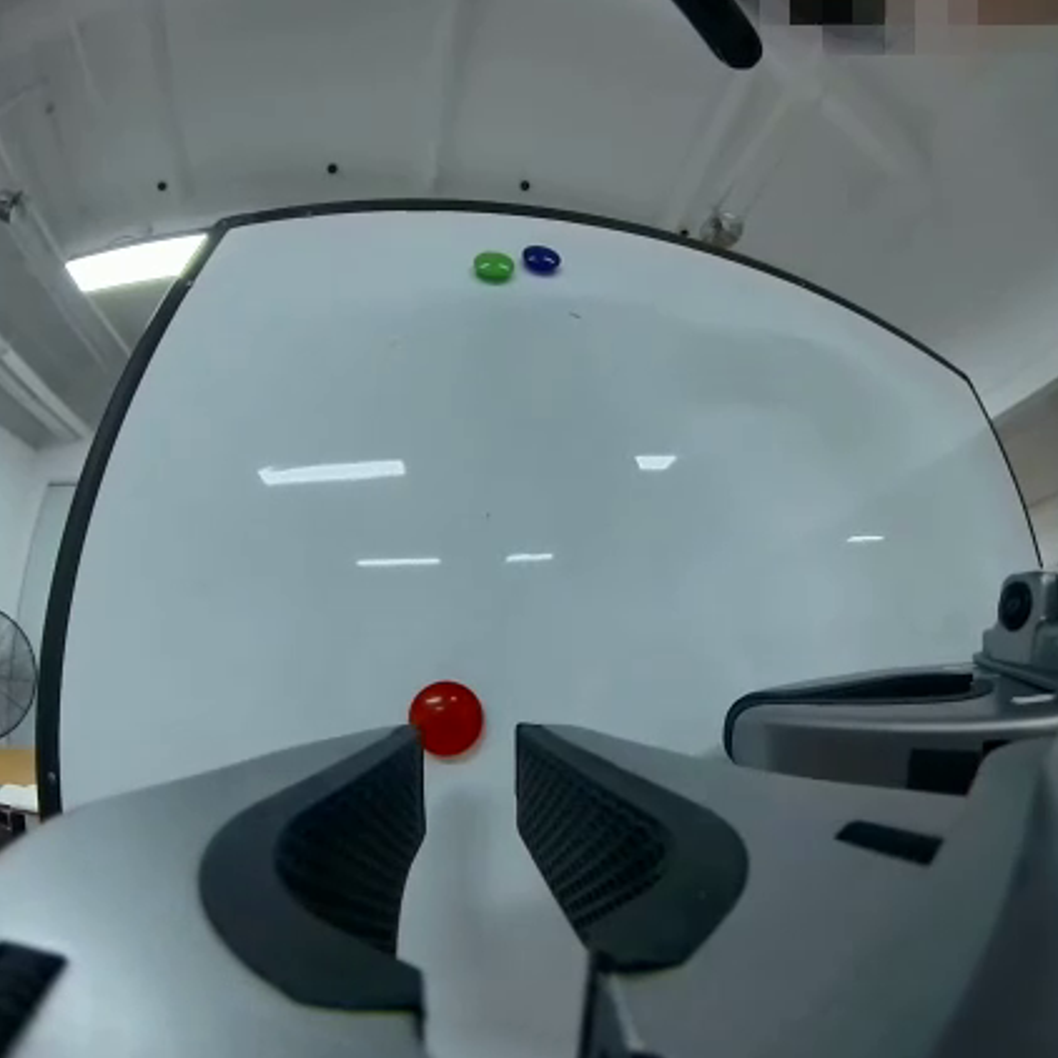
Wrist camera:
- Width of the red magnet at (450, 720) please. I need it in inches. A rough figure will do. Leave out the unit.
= 1
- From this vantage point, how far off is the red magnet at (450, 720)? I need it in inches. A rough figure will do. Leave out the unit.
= 5
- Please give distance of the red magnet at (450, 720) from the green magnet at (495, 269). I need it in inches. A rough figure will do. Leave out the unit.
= 11
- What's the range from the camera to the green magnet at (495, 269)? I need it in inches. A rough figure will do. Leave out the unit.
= 9
